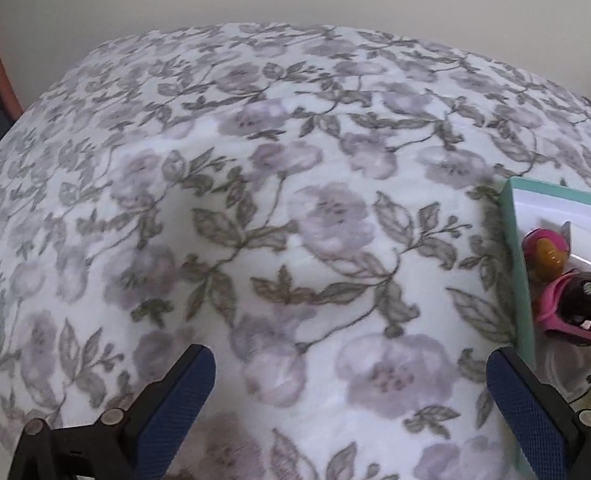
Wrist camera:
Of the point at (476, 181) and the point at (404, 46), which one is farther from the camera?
the point at (404, 46)
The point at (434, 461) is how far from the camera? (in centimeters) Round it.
15cm
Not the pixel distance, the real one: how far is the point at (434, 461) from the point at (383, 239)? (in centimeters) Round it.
16cm
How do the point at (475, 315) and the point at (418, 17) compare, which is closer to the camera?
the point at (475, 315)
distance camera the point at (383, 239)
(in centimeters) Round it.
24cm
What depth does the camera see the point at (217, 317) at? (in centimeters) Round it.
22cm
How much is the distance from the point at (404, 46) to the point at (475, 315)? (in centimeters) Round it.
40cm
